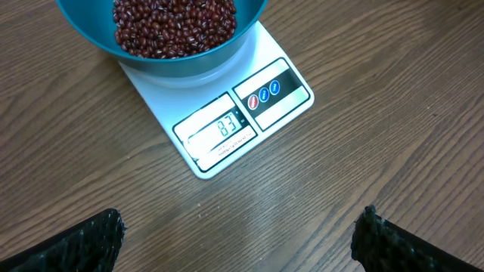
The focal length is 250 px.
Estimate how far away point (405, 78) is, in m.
0.30
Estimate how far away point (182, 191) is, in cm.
24.8
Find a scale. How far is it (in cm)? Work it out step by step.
Pixel: (221, 109)
Opposite edges: (161, 124), (277, 44)
Apparent size = √((277 - 161)² + (124 - 44)²) = 141 px
Physical size ≈ 15.1 cm
Distance = focal length × physical size / apparent size = 250 × 15.1 / 141 = 26.8 cm
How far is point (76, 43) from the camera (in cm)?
27.5
